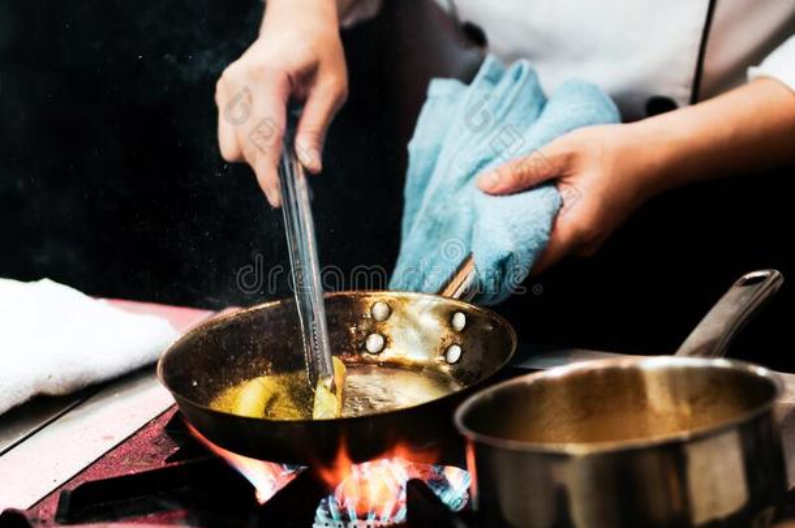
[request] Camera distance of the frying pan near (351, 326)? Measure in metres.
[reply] roughly 1.04 m
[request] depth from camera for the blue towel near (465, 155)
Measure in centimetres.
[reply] roughly 113 cm
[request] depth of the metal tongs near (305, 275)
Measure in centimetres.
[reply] roughly 96 cm
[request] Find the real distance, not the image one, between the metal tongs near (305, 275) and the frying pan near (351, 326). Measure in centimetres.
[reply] roughly 10 cm
